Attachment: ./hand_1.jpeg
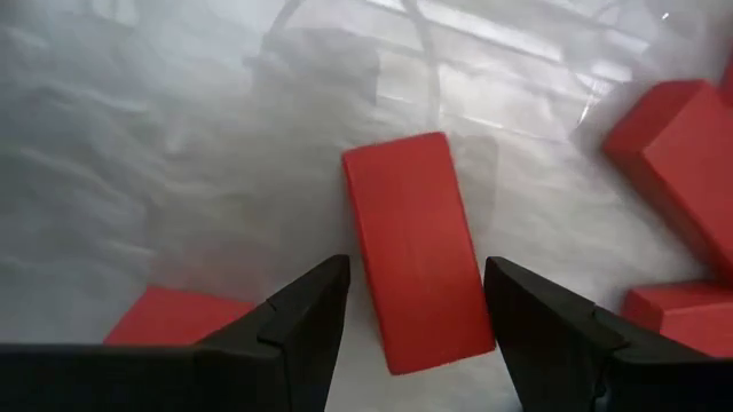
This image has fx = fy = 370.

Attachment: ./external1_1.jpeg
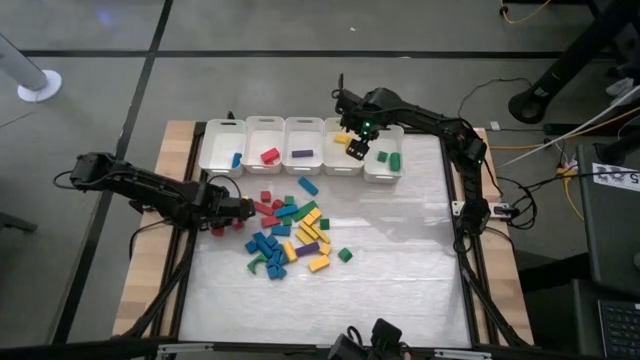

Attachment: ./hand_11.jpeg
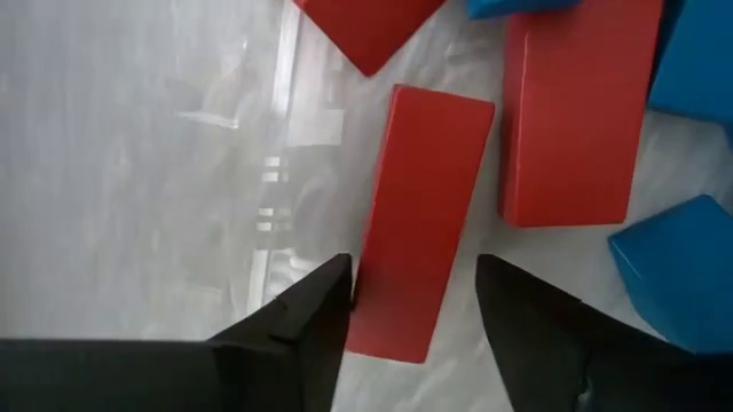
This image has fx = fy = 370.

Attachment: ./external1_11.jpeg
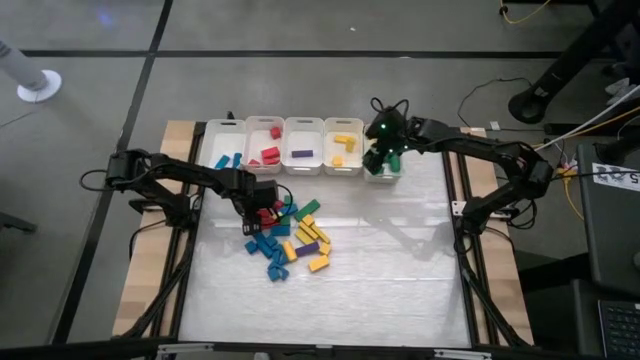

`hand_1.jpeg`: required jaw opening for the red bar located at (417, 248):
3 cm
